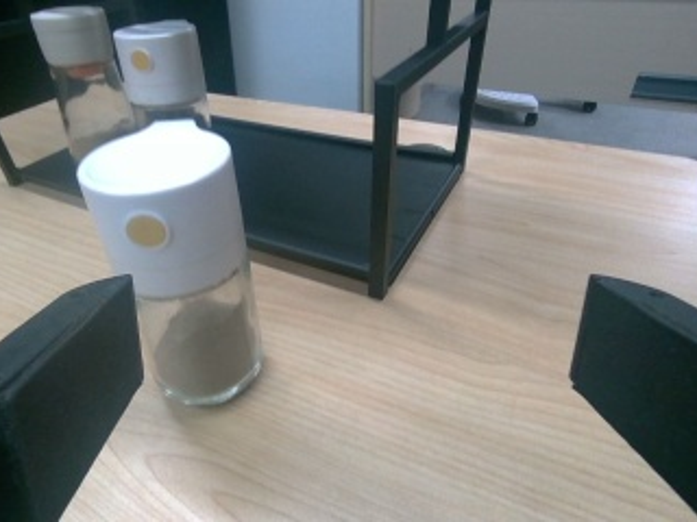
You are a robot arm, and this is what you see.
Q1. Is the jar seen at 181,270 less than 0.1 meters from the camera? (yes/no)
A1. No

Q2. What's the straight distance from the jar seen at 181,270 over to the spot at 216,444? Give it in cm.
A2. 10.5 centimeters

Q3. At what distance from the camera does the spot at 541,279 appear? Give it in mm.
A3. 345 millimeters

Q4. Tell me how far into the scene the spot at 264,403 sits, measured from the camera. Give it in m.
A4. 0.264 meters

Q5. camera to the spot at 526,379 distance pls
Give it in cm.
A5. 27.4 centimeters

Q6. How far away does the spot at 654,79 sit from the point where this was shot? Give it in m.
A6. 1.382 meters

